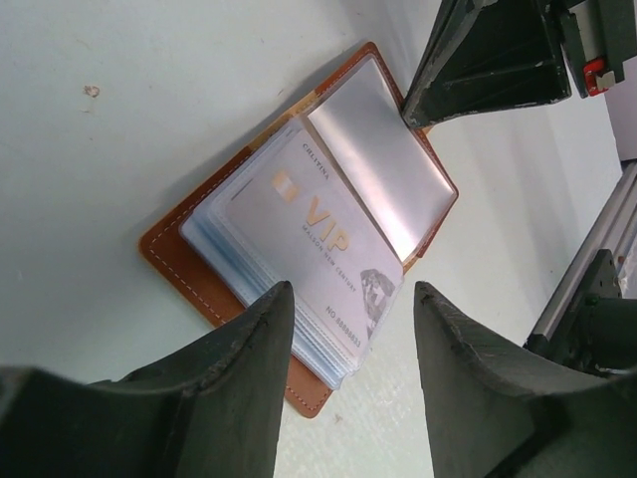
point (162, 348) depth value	0.151 m
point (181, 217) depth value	0.158 m
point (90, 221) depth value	0.141 m
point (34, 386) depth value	0.037 m
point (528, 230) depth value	0.328 m
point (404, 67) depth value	0.242 m
